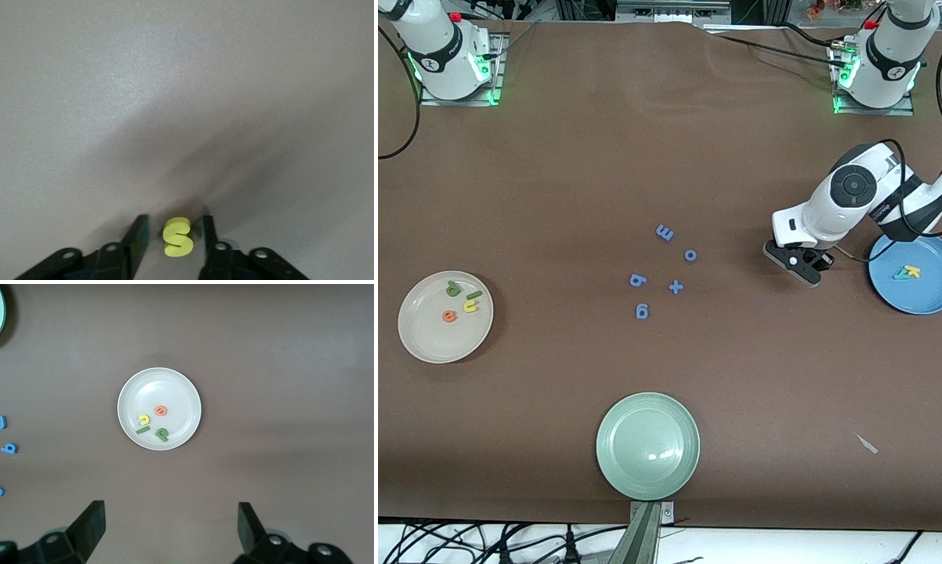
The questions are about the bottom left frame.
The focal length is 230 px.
Q: How far in front of the tool tip does the beige plate at x=175, y=392 sit along the approach axis, ignoring sideways offset (metres)?
A: 0.398 meters.
Q: Tell me the up/down offset of the beige plate at x=175, y=392 relative to the end effector's line of sight in the wrist image. I need it in metres.
A: 0.094 meters up.
